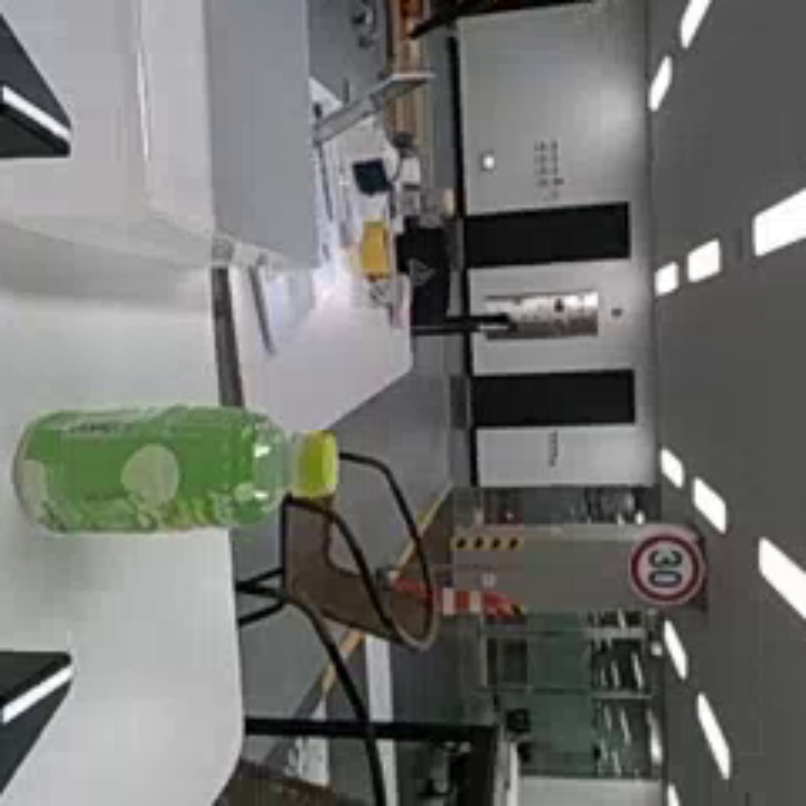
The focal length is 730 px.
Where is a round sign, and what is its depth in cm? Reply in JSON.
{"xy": [666, 569], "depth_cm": 454.2}
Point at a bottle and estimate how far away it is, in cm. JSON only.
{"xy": [179, 468], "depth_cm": 34.0}
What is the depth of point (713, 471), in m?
6.957
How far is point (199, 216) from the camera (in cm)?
56.5
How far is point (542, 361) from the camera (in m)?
10.200
